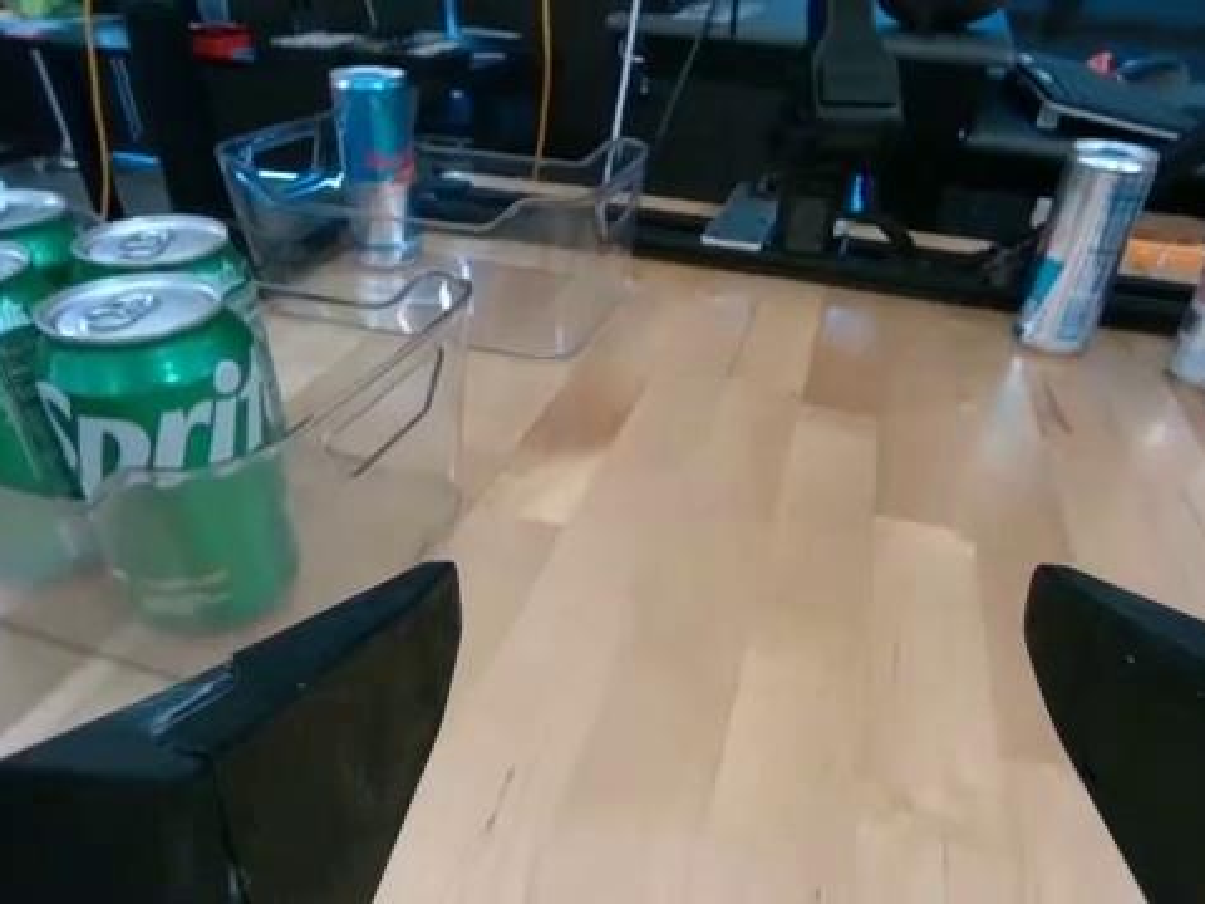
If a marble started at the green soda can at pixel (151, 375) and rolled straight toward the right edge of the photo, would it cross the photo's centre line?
yes
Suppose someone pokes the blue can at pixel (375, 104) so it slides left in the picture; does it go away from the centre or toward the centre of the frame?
away from the centre
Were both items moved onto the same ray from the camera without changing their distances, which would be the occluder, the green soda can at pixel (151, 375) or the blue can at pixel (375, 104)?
the green soda can
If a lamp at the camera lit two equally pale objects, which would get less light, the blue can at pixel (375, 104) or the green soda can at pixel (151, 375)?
the blue can
